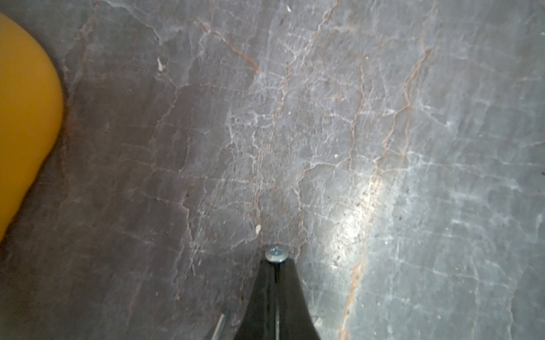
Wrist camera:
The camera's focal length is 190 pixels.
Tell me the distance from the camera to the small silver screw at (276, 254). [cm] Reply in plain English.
The small silver screw at (276, 254) lies at roughly 9.5 centimeters from the camera.
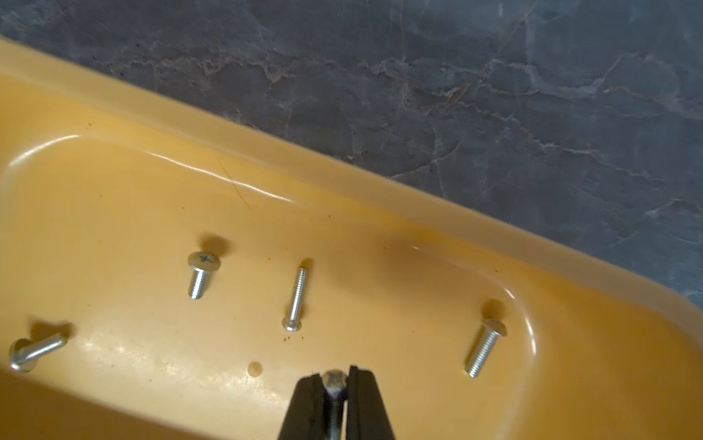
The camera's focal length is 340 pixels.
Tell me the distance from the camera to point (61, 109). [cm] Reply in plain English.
Point (61, 109) lies at roughly 11.5 centimeters from the camera.
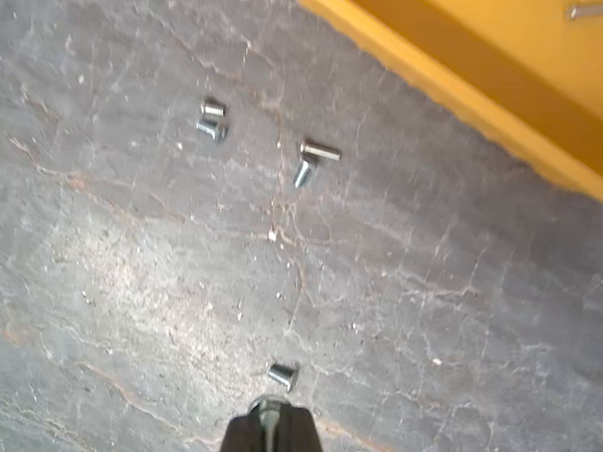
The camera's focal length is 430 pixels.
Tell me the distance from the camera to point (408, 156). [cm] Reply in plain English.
Point (408, 156) lies at roughly 23.5 centimeters from the camera.
